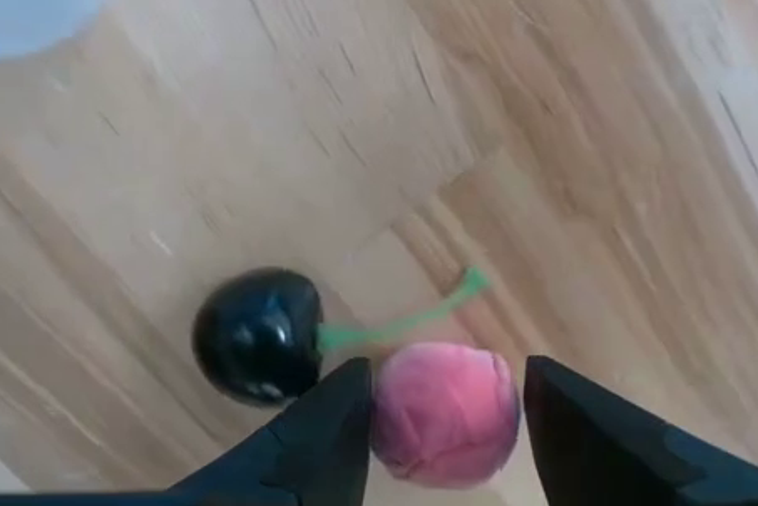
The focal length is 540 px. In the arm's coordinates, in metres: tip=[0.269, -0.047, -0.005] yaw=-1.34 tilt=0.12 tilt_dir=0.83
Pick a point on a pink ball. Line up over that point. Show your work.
Pink ball: pixel (447, 396)
Where the gripper would land: (451, 379)
Gap right in the image ≈ -0.001 m
Gap up in the image ≈ 0.002 m
Image right, in the arm's axes = (cos(yaw), sin(yaw)) = (cos(-1.34), sin(-1.34)) = (0.229, -0.973)
Image up, in the arm's axes = (-sin(yaw), cos(yaw)) = (0.973, 0.229)
Move = gap right × image right + gap up × image up = -0.001 × (0.229, -0.973) + 0.002 × (0.973, 0.229) = (0.002, 0.001) m
Goal = tip + move = (0.269, -0.047) + (0.002, 0.001) = (0.271, -0.046) m
Distance to move = √(0.002² + 0.001²) = 0.002 m
Lined up before the move (within 0.02 m)? 0.002 < 0.02, so yes
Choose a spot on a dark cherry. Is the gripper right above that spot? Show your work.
Dark cherry: pixel (261, 315)
Where the gripper would land: (451, 379)
Gap right in the image ≈ -0.034 m
Gap up in the image ≈ 0.016 m
Image right, in the arm's axes = (cos(yaw), sin(yaw)) = (cos(-1.34), sin(-1.34)) = (0.229, -0.973)
Image up, in the arm's axes = (-sin(yaw), cos(yaw)) = (0.973, 0.229)
Move = gap right × image right + gap up × image up = -0.034 × (0.229, -0.973) + 0.016 × (0.973, 0.229) = (0.008, 0.037) m
Goal = tip + move = (0.269, -0.047) + (0.008, 0.037) = (0.277, -0.010) m
Distance to move = √(0.008² + 0.037²) = 0.038 m
Lined up (within 0.02 m)? 0.038 ≥ 0.02, so no
